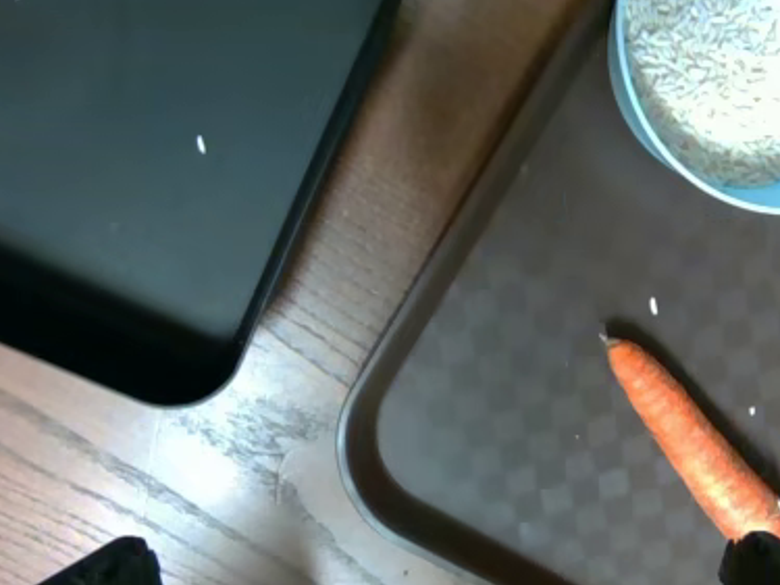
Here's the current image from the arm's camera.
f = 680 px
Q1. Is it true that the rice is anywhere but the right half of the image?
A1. no

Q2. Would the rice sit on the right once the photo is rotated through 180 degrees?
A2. no

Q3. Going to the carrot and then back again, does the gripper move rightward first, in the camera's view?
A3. yes

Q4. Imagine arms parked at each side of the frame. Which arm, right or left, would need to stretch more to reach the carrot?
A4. left

